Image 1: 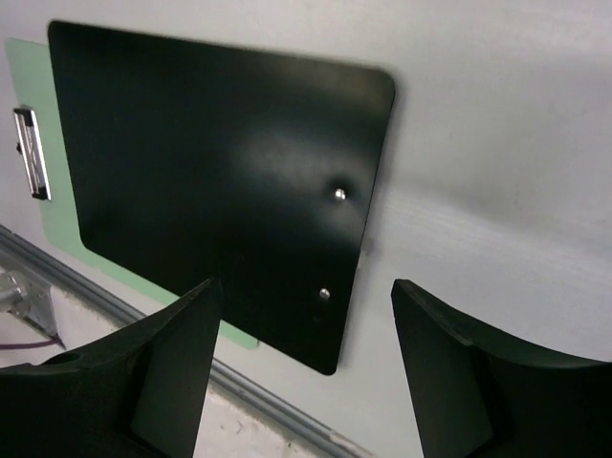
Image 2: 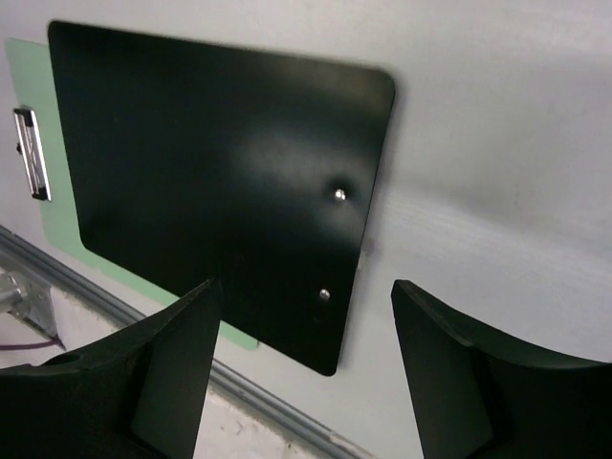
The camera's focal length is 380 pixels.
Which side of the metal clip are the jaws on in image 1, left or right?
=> Right.
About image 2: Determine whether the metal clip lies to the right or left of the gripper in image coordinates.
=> Left.
